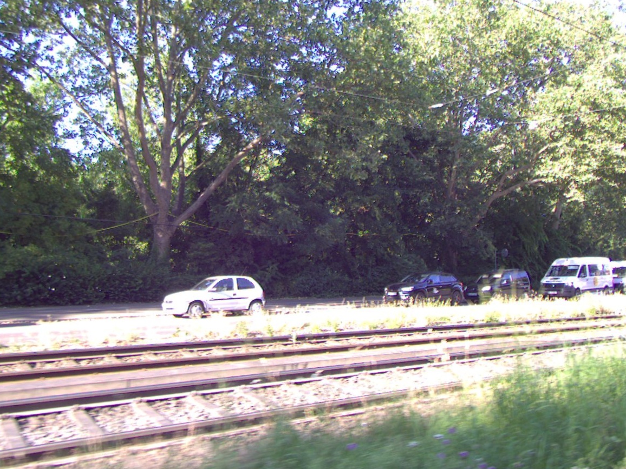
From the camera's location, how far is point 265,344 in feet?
31.5

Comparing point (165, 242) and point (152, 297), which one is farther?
point (165, 242)

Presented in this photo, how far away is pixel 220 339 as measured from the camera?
31.7 feet

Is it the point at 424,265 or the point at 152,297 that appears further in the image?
the point at 424,265

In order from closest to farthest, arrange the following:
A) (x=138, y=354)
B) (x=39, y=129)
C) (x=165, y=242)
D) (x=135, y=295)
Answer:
(x=138, y=354) < (x=39, y=129) < (x=135, y=295) < (x=165, y=242)

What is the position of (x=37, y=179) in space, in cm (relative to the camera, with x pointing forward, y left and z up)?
(2060, 1122, 218)

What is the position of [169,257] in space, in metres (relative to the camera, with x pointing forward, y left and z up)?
(27.22, 7.51, -1.14)

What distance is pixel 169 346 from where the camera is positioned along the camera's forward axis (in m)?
8.96

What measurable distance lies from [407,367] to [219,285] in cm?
1122

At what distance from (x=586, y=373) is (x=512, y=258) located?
133ft

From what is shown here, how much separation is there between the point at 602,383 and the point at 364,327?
281 inches

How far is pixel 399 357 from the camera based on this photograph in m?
8.18

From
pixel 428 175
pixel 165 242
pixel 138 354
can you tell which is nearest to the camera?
pixel 138 354

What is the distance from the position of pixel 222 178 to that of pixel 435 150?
15874 mm

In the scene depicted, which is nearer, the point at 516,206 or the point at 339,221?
the point at 339,221

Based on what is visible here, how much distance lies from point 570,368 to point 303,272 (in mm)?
23814

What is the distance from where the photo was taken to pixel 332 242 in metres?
31.2

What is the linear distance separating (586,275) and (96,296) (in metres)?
29.0

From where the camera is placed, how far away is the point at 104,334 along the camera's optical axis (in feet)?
31.5

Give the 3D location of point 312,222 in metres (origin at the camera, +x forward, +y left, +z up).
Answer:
(27.56, 0.10, 0.58)

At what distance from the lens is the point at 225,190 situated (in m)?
26.9

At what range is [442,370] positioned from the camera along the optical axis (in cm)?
786

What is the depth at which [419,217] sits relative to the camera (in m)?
37.3
